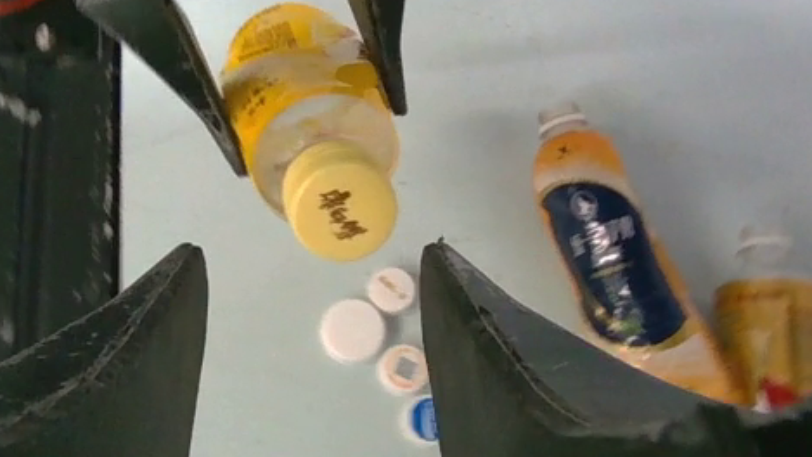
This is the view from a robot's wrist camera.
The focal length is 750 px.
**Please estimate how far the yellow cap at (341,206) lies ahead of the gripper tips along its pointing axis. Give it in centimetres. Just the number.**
3.9

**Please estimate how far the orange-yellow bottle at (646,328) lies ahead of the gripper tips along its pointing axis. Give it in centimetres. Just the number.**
11.6

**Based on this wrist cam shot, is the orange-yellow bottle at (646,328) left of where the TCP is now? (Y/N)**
N

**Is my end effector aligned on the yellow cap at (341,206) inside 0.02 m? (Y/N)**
N

